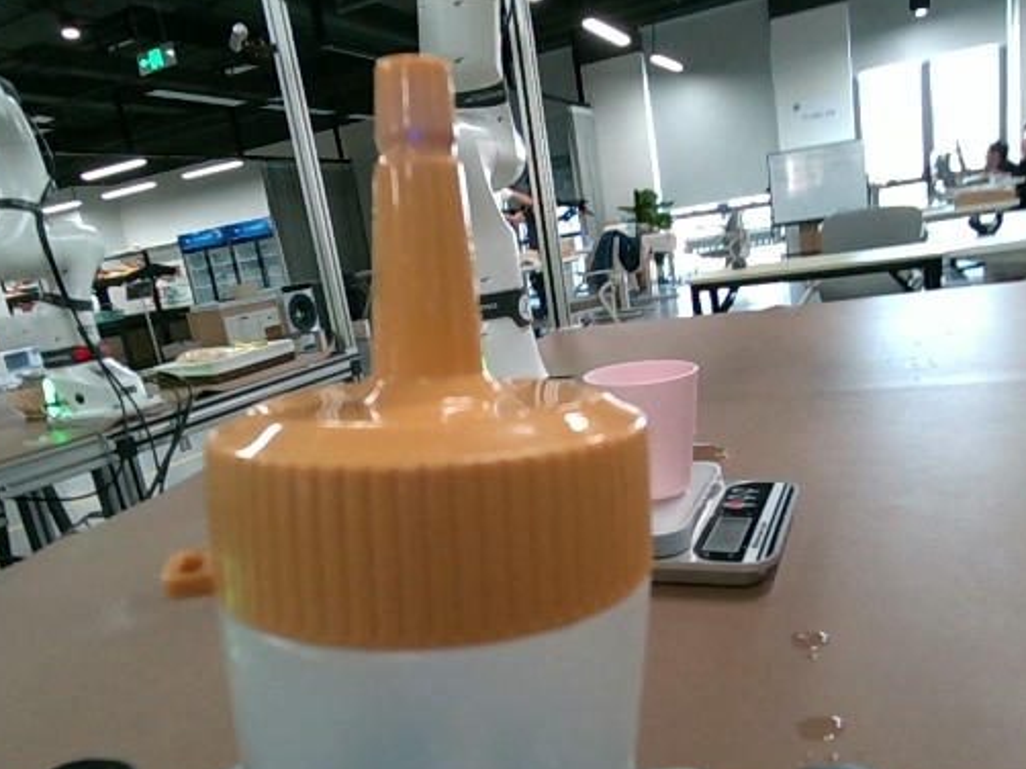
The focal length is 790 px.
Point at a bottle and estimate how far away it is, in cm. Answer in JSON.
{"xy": [428, 561], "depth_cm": 6.5}
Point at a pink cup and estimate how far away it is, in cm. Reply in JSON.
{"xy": [659, 387], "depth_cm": 49.1}
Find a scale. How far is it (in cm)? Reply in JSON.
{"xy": [718, 534], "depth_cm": 49.6}
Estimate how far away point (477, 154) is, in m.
1.043
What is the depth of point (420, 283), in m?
0.080
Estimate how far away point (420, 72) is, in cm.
8.0
